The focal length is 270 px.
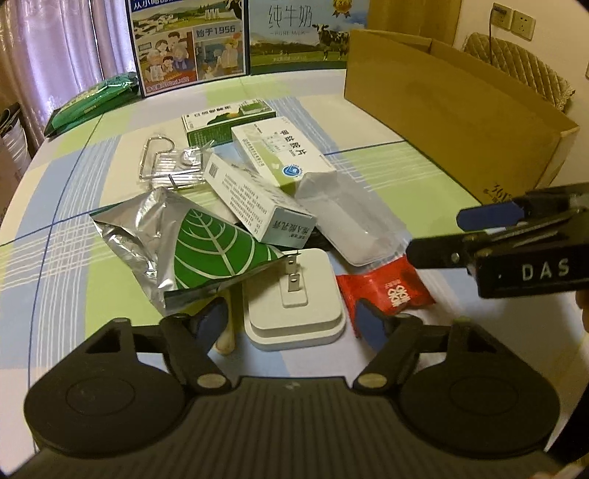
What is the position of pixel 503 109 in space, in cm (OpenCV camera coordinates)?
(20.9, -12.5, 19.3)

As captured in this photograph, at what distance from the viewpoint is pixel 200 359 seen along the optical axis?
70 millimetres

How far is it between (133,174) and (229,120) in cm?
13.4

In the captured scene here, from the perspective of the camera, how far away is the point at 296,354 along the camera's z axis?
0.17m

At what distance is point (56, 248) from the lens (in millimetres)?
212

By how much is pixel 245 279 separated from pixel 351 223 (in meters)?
0.12

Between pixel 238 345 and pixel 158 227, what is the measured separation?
0.314 ft

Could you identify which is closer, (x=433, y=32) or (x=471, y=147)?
(x=471, y=147)

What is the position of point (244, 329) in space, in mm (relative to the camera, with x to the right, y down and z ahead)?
(-33, 63, 176)

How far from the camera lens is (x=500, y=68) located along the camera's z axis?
556 mm

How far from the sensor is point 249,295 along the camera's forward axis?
0.16m

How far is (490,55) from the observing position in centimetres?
56.5

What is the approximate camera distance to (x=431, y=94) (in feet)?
0.88

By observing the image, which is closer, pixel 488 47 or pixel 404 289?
pixel 404 289

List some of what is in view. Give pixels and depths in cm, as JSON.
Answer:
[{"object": "white charger", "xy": [295, 299], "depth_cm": 16.0}]

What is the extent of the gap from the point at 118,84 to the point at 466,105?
0.57 metres

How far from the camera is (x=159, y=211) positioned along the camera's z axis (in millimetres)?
175

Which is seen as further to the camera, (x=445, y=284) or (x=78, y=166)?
(x=78, y=166)
